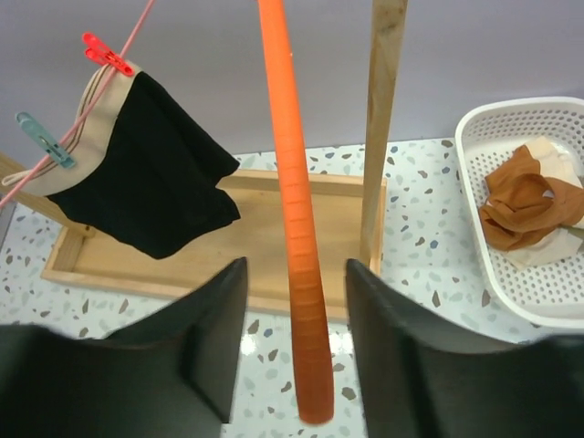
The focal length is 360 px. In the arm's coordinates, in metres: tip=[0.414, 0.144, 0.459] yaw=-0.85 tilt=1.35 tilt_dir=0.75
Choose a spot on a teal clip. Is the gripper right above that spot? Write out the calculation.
Teal clip: at (31, 127)
Where the gripper would land: (295, 267)
Offset right in the picture ≈ -0.231 m
Offset up in the picture ≈ 0.155 m
Picture right, in the arm's axes = (cos(yaw), sin(yaw)) = (cos(-0.85), sin(-0.85)) = (0.660, -0.751)
Picture up, in the arm's axes = (-sin(yaw), cos(yaw)) = (0.751, 0.660)
Move = offset right × picture right + offset up × picture up = -0.231 × (0.660, -0.751) + 0.155 × (0.751, 0.660) = (-0.036, 0.276) m
Target = tip + move = (0.414, 0.144) + (-0.036, 0.276) = (0.378, 0.420) m
Length of the move = √((-0.036)² + 0.276²) = 0.278 m
Lined up (within 0.02 m)? 0.278 ≥ 0.02, so no
